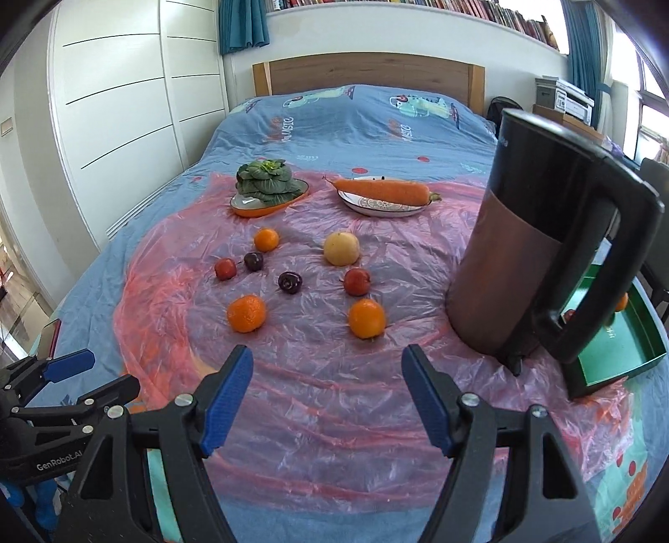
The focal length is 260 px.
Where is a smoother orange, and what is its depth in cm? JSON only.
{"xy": [247, 313], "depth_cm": 27.2}
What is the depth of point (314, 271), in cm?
34.5
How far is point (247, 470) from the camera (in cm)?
16.5
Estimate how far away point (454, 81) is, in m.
1.133
